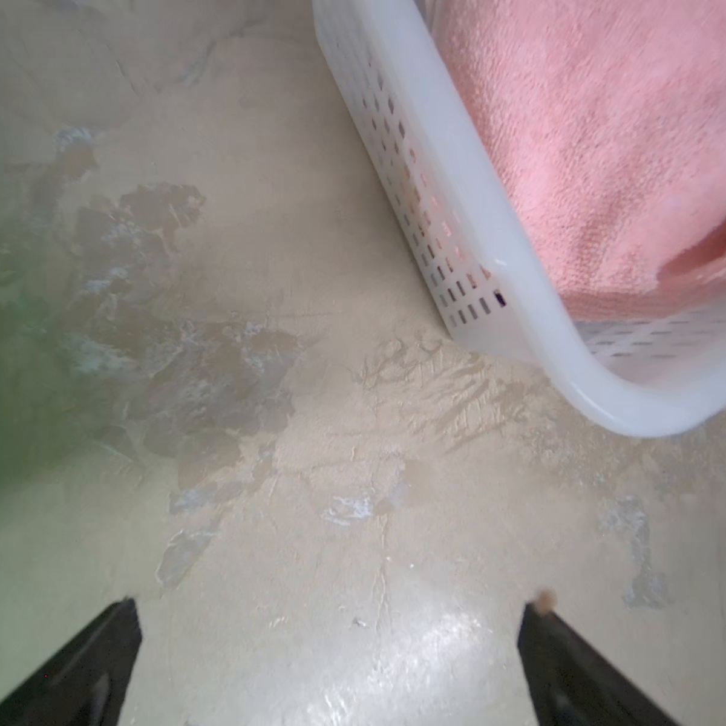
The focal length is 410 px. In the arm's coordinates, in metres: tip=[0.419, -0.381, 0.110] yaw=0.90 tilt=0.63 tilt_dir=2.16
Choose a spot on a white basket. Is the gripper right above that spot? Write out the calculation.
White basket: pixel (474, 207)
Where the gripper would land: (280, 496)
Gap right in the picture ≈ 0.042 m
Gap up in the picture ≈ 0.090 m
Picture right, in the arm's axes = (cos(yaw), sin(yaw)) = (cos(0.90), sin(0.90)) = (0.622, 0.783)
Picture up, in the arm's axes = (-sin(yaw), cos(yaw)) = (-0.783, 0.622)
Move = gap right × picture right + gap up × picture up = 0.042 × (0.622, 0.783) + 0.090 × (-0.783, 0.622) = (-0.044, 0.089) m
Goal = tip + move = (0.419, -0.381) + (-0.044, 0.089) = (0.375, -0.292) m
Distance to move = √((-0.044)² + 0.089²) = 0.099 m
Lined up (within 0.02 m)? 0.099 ≥ 0.02, so no
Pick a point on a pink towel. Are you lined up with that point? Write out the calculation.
Pink towel: pixel (653, 158)
Where the gripper would land: (280, 496)
Gap right in the picture ≈ 0.128 m
Gap up in the picture ≈ 0.123 m
Picture right, in the arm's axes = (cos(yaw), sin(yaw)) = (cos(0.90), sin(0.90)) = (0.622, 0.783)
Picture up, in the arm's axes = (-sin(yaw), cos(yaw)) = (-0.783, 0.622)
Move = gap right × picture right + gap up × picture up = 0.128 × (0.622, 0.783) + 0.123 × (-0.783, 0.622) = (-0.017, 0.177) m
Goal = tip + move = (0.419, -0.381) + (-0.017, 0.177) = (0.402, -0.204) m
Distance to move = √((-0.017)² + 0.177²) = 0.178 m
Lined up (within 0.02 m)? 0.178 ≥ 0.02, so no
